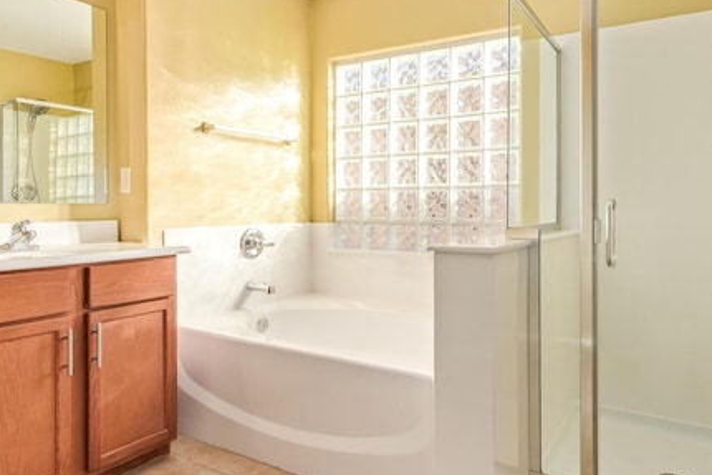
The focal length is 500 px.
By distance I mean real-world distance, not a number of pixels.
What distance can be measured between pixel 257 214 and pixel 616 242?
1834 millimetres

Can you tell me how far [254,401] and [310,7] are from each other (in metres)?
2.38

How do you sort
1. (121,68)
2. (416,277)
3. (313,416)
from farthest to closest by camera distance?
(416,277), (121,68), (313,416)

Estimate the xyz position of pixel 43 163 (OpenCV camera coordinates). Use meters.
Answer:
(-1.29, -0.32, 2.21)

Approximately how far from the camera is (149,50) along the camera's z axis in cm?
228

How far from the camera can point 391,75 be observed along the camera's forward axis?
2.91 meters

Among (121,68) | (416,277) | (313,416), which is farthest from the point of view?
(416,277)

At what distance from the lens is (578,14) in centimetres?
161

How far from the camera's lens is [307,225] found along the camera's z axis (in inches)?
124

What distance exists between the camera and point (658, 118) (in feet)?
6.52

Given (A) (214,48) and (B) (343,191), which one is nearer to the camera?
(A) (214,48)

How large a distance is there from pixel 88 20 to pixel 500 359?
226 centimetres

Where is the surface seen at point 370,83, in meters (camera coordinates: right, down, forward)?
(0.09, -0.94, 2.99)

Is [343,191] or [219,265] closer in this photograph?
[219,265]

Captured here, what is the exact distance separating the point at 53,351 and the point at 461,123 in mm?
2067

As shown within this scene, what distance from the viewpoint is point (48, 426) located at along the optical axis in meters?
1.72

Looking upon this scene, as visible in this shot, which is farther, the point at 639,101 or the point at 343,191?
the point at 343,191

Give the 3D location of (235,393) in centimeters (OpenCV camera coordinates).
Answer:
(-47, 62, 210)

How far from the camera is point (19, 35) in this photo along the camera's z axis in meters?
2.12

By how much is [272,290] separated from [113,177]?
0.92m

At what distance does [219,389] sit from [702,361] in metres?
2.02

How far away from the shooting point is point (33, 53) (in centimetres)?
217

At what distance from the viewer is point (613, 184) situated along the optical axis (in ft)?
6.23
